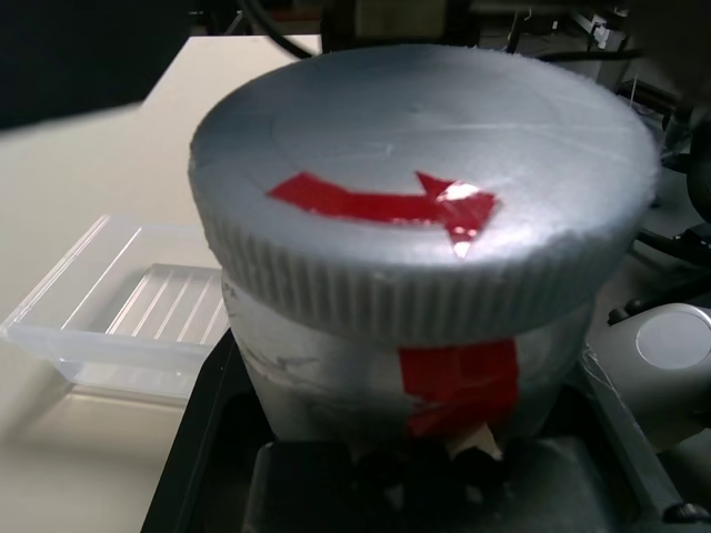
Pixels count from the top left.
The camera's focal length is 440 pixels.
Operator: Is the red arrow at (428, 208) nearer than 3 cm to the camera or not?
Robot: No.
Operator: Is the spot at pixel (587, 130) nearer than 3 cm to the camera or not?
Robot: No.
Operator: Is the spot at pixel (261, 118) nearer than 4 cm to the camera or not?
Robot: No.
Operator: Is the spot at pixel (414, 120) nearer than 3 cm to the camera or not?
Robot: No.
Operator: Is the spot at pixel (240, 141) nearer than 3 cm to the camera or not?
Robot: No.
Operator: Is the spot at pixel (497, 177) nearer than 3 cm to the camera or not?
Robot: No.
